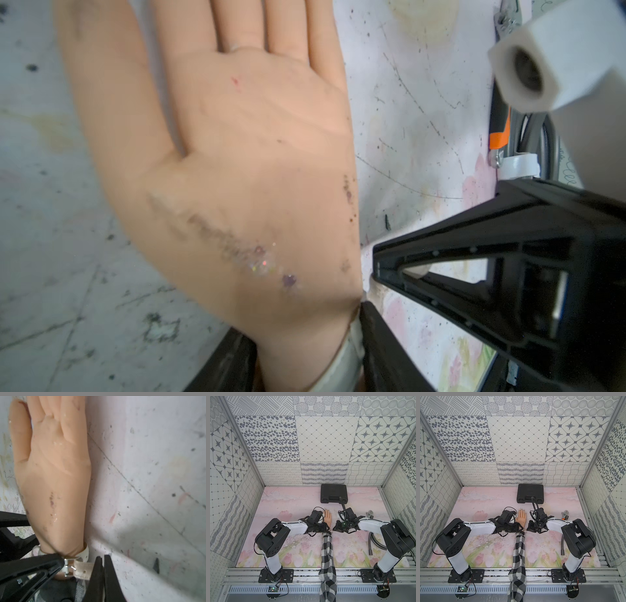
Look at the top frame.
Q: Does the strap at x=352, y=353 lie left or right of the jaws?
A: Right.
